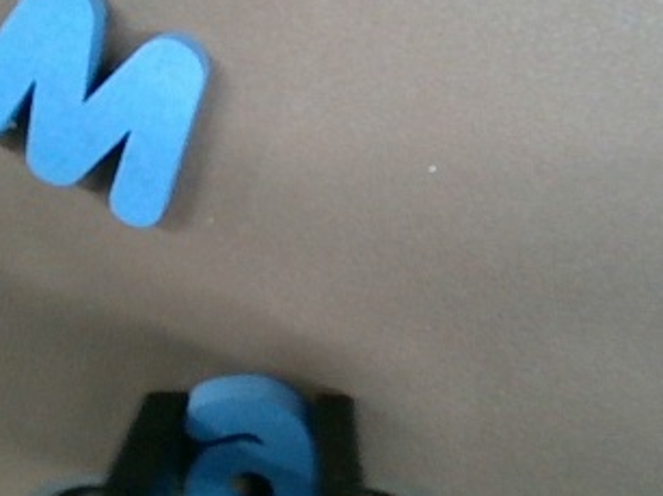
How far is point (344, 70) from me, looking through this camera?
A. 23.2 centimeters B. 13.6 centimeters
B
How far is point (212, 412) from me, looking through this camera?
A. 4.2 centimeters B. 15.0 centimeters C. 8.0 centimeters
B
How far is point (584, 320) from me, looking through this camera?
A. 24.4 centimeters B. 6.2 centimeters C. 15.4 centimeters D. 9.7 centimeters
C
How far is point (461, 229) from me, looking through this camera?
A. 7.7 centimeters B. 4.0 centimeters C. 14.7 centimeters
C
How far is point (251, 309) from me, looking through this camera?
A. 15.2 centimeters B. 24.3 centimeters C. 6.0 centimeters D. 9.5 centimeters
A
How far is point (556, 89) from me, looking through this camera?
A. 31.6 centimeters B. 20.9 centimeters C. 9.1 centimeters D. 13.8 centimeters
D
